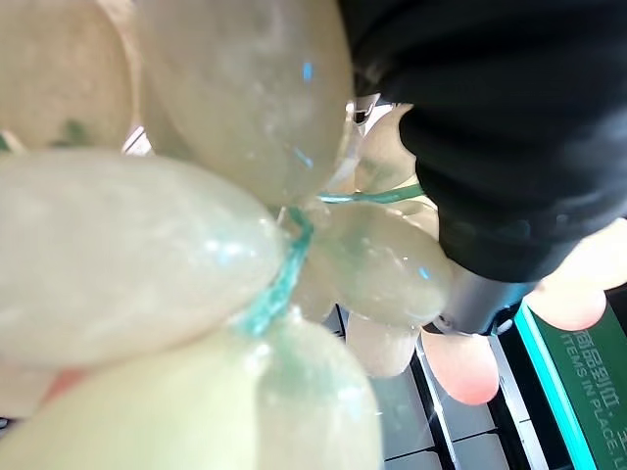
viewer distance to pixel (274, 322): 7.0 centimetres.
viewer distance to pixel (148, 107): 6.1 centimetres.
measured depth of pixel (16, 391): 5.6 centimetres.
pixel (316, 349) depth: 7.2 centimetres.
